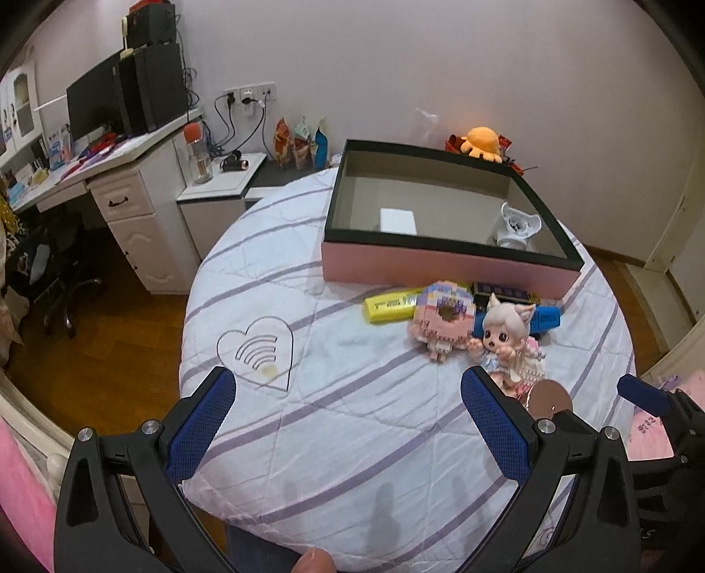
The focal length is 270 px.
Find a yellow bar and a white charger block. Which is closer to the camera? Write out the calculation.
Yellow bar: at (388, 303), depth ≈ 23.0 cm
White charger block: at (398, 221), depth ≈ 28.4 cm
Depths: 23.0 < 28.4
Closer: yellow bar
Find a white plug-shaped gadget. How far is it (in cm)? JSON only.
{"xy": [516, 226], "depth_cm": 27.6}
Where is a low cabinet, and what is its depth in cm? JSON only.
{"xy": [216, 199], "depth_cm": 91.9}
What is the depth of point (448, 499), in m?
0.134
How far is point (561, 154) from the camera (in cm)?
100.3
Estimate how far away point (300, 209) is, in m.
0.335
